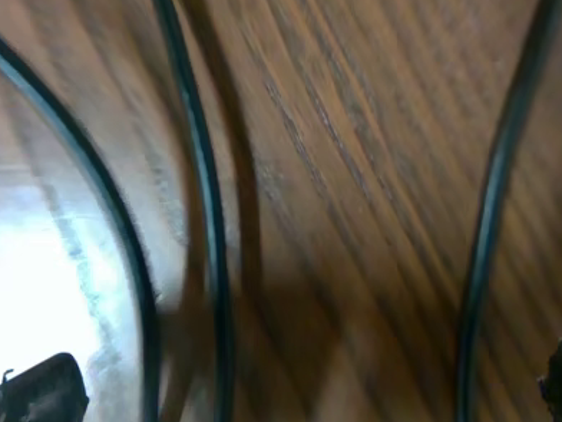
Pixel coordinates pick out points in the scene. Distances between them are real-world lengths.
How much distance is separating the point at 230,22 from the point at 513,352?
0.348ft

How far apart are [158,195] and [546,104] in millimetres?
96

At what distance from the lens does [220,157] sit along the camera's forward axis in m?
0.113

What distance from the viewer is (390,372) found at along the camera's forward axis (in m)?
0.114

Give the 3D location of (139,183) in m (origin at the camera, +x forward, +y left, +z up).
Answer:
(0.114, 0.034, 0.007)

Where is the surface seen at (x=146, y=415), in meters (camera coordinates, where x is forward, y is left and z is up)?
(0.117, 0.034, -0.052)

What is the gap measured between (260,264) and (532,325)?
0.069m

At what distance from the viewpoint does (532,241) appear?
0.111 meters

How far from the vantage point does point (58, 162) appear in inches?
4.50

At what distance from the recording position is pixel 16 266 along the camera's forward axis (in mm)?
116

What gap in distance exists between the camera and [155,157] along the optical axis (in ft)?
0.372

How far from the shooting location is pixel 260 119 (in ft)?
0.367

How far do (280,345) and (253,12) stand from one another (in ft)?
0.263

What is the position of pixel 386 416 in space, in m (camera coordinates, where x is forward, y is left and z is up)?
(0.115, -0.027, -0.052)

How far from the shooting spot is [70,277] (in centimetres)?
11.6

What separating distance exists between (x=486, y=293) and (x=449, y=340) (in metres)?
0.015

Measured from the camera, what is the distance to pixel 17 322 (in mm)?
117

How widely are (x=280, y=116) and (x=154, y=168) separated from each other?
0.107 ft
